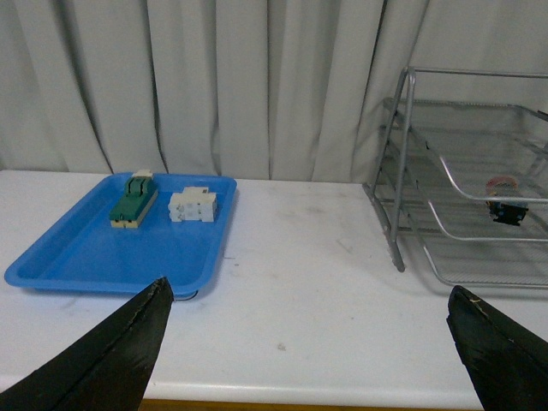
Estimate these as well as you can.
the curtain at x=257, y=86 distance to camera:
61 cm
the tray at x=120, y=235 depth (from camera):
56 cm
point x=505, y=360 z-depth:
8 cm
